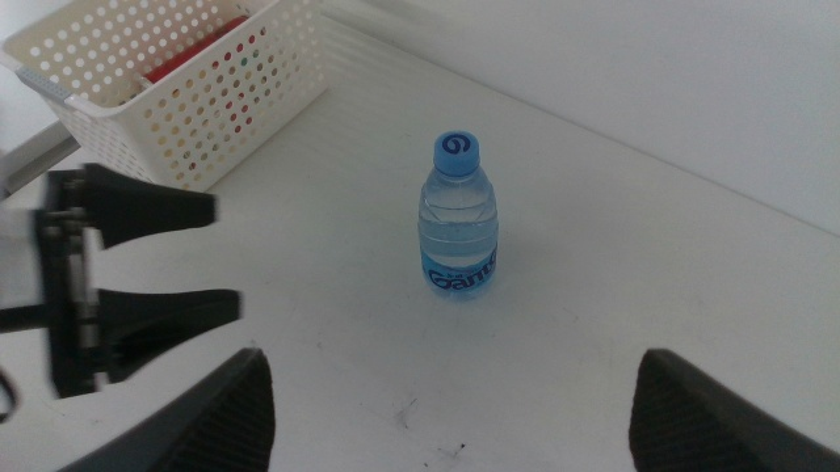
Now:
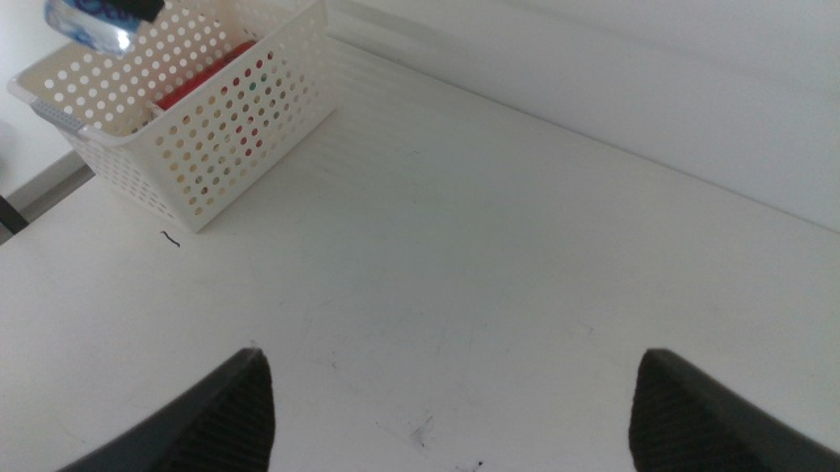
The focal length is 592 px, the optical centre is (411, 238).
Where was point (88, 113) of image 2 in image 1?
[75, 83]
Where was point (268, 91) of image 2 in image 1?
[260, 67]
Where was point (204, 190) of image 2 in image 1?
[191, 166]
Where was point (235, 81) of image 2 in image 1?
[227, 56]
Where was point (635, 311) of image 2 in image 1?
[621, 300]
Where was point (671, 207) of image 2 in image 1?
[659, 199]
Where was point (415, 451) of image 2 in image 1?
[398, 432]
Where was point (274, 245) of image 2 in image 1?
[262, 224]
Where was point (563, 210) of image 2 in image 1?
[553, 198]
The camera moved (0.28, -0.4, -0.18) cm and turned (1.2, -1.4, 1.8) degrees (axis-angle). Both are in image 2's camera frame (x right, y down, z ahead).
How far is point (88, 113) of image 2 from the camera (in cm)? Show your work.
Same point in image 1: (75, 83)
Lens distortion: small
Without the rotation = (75, 83) rotated by (-1.2, 1.4, -1.8) degrees = (91, 108)
Shift in y = 108 - 113 = -5 px, too small to triangulate
Estimated depth ≈ 64.0 cm
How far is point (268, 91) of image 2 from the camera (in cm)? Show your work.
Same point in image 1: (260, 67)
Lens distortion: small
Without the rotation = (260, 67) rotated by (-1.2, 1.4, -1.8) degrees = (271, 86)
Shift in y = 86 - 91 = -5 px, too small to triangulate
Estimated depth ≈ 60.5 cm
